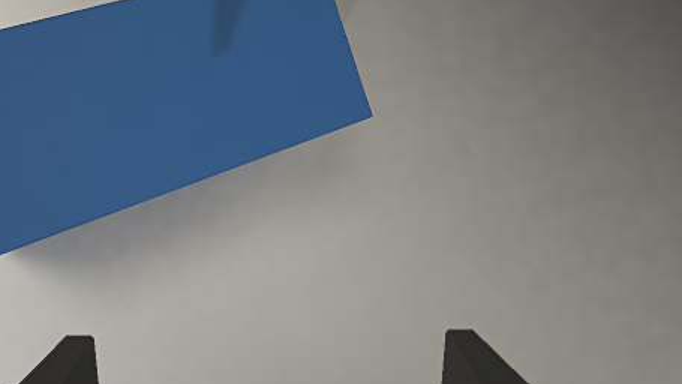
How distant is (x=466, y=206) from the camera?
330 mm

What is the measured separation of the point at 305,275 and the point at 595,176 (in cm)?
19.3

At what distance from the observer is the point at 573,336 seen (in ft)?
1.187

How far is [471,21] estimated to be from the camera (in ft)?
1.095

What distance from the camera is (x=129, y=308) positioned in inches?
9.79

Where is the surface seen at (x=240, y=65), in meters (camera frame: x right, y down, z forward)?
(-0.031, -0.039, 0.188)

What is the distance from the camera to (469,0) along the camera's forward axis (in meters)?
0.334

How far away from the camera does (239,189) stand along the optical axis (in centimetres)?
27.2

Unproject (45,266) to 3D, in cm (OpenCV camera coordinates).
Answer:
(-11.8, 3.0, 23.4)

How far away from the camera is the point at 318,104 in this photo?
0.200 m

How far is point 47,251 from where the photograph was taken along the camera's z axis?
234 millimetres

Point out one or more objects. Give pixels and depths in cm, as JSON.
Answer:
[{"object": "block", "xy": [129, 99], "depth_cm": 17.2}]
